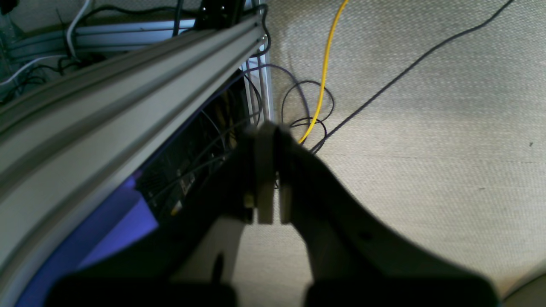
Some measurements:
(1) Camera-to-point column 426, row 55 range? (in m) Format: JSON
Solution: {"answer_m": 0.574}
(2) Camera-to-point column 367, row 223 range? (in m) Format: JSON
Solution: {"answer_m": 0.063}
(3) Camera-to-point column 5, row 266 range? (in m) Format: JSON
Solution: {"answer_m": 0.103}
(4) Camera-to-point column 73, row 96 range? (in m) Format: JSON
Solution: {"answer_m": 0.144}
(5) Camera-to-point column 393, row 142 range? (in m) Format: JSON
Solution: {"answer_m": 0.721}
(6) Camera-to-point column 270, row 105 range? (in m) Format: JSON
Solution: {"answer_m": 0.679}
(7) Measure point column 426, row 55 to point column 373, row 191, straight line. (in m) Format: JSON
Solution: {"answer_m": 0.464}
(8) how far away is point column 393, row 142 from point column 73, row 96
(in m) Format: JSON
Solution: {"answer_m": 0.759}
